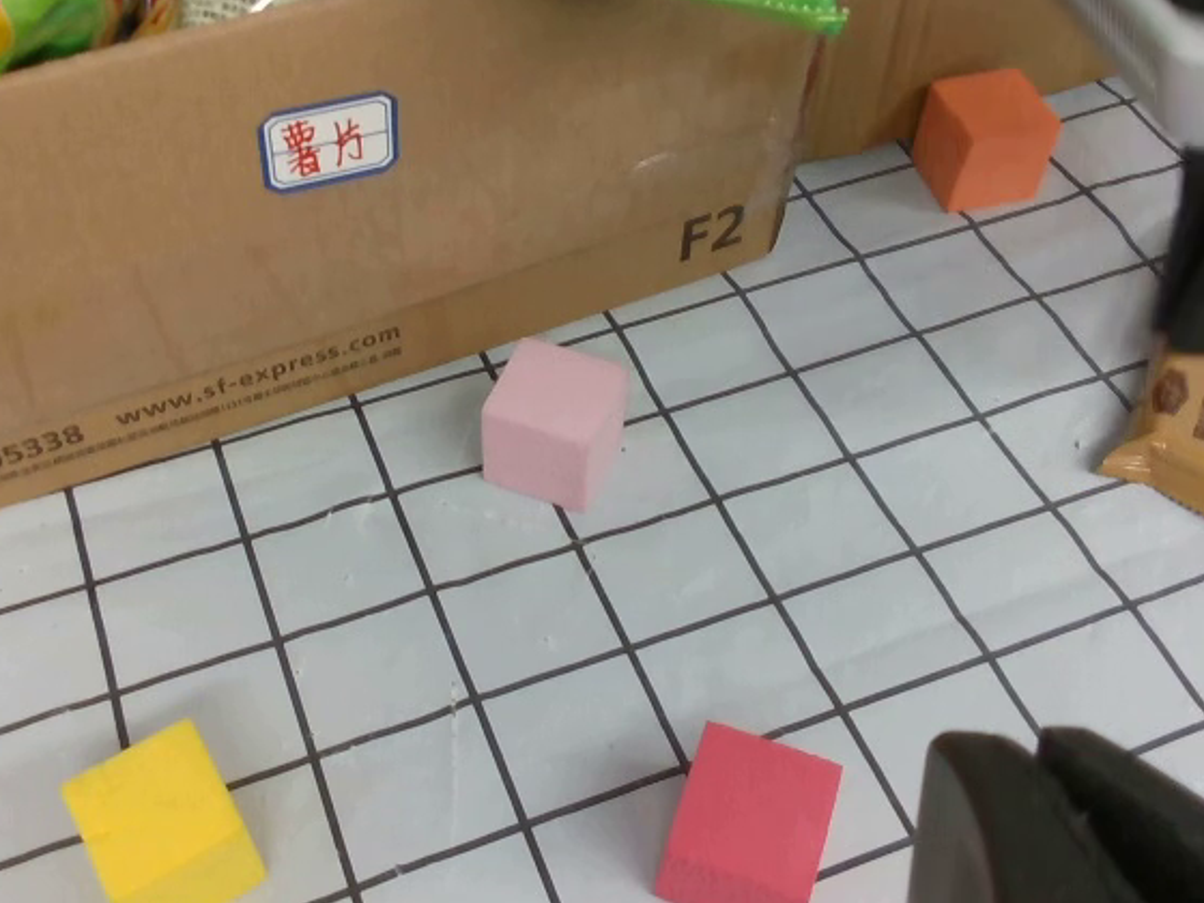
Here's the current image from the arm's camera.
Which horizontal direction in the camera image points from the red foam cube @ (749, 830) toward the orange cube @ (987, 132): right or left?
right
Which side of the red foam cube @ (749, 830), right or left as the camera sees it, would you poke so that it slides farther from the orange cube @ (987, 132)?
right
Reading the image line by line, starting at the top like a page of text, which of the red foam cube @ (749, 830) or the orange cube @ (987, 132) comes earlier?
the orange cube
